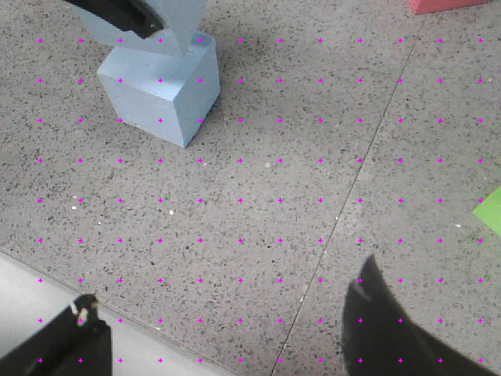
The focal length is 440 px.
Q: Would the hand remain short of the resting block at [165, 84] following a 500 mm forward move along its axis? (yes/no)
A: No
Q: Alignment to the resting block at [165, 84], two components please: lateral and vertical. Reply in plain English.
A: Needs 37 mm to the left and 42 mm up to point at the resting block at [165, 84].
